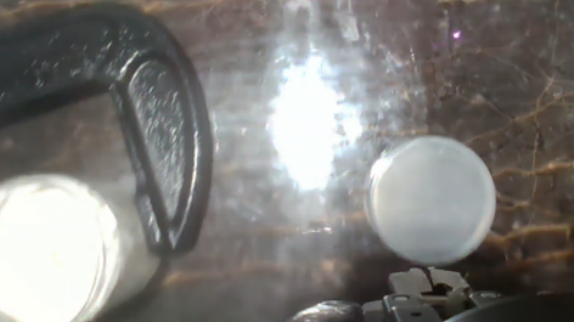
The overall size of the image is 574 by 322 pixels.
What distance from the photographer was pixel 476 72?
0.296 metres

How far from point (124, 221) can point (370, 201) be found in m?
0.122

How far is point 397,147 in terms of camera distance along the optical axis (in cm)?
28.6

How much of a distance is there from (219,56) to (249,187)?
7.4cm

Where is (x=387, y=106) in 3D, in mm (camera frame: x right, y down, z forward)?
(55, -30, 299)

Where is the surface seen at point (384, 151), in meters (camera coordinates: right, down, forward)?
(0.053, -0.005, 0.297)

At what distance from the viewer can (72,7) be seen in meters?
0.305

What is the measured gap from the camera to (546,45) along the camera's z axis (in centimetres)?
29.4

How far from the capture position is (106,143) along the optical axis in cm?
31.0

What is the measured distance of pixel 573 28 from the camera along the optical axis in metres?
0.293

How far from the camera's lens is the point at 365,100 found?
30.0cm

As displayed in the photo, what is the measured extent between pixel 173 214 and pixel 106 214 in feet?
0.157

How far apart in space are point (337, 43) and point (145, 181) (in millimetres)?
126

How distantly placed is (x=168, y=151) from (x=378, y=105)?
0.115 metres

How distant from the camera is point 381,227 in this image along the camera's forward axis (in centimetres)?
28.5

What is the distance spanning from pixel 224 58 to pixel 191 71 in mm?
20

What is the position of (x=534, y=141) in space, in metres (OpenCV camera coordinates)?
(0.135, -0.011, 0.291)

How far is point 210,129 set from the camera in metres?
0.305
